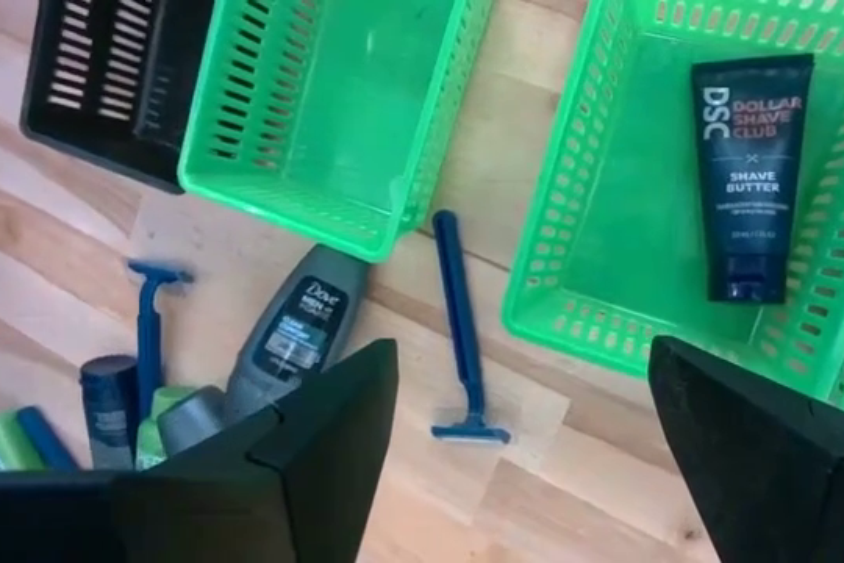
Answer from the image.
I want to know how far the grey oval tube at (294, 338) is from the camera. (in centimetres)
approx. 24.8 cm
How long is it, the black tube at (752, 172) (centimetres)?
approx. 10.1 cm
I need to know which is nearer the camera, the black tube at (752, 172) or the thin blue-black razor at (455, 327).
the black tube
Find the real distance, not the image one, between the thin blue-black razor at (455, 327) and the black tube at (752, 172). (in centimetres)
approx. 14.7 cm
